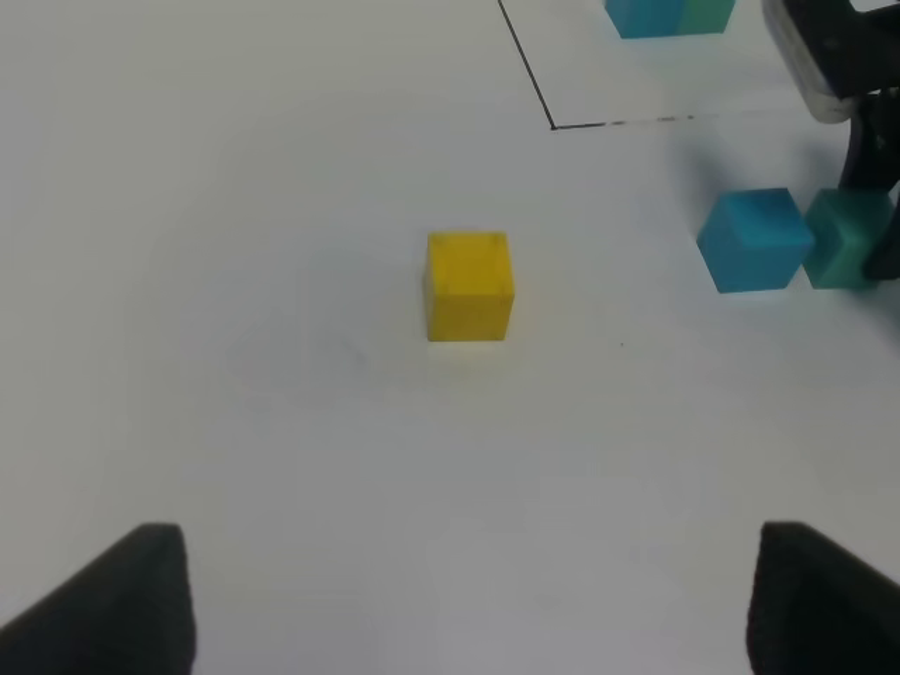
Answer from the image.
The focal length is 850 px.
(1) How far from the camera would you say the loose yellow cube is? Use a full sentence.
Solution: The depth at the loose yellow cube is 16.2 inches.
(2) With the gripper opened to 3 inches, will the loose yellow cube fit between the fingers?
Solution: Yes.
